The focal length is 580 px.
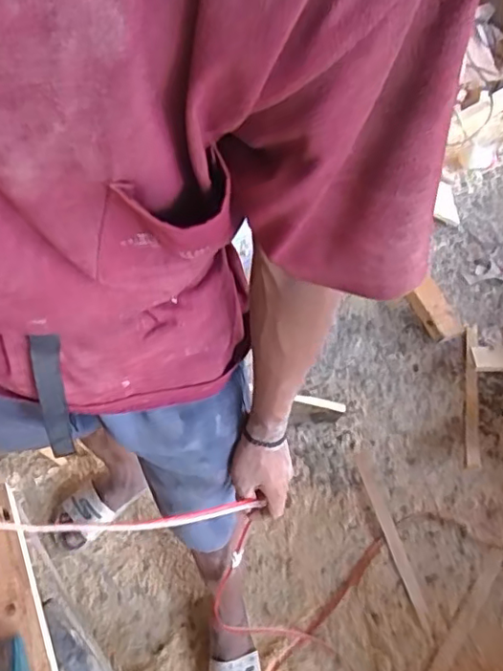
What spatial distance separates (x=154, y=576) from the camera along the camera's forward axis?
1191mm

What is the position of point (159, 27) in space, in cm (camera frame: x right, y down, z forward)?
(-3.6, -11.9, 23.3)

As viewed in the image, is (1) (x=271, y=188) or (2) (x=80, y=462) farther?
(2) (x=80, y=462)

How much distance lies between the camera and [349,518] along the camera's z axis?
1303mm

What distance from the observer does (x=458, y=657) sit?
1149 mm

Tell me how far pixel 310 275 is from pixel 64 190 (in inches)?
6.31

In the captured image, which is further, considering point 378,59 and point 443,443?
point 443,443

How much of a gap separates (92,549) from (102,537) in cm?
3.2

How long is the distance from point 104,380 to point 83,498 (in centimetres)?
80.4

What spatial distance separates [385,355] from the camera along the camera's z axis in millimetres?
1587

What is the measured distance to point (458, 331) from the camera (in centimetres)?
162.6

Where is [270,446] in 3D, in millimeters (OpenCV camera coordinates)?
(20, 122, 626)

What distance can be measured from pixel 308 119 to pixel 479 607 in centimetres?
123.5

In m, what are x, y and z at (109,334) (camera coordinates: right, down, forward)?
(-0.119, -0.001, 0.480)

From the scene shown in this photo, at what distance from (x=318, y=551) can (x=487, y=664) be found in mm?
384

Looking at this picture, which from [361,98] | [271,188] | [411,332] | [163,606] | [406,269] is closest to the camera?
[361,98]

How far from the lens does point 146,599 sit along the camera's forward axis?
1165mm

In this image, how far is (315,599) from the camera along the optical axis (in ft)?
3.89

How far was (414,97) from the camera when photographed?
28.1 centimetres

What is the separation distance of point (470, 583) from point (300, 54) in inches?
49.81

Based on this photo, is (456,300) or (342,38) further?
(456,300)

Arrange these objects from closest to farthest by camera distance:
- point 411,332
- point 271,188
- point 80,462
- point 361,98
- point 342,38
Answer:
point 342,38 → point 361,98 → point 271,188 → point 80,462 → point 411,332

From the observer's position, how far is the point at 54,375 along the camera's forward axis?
505 millimetres
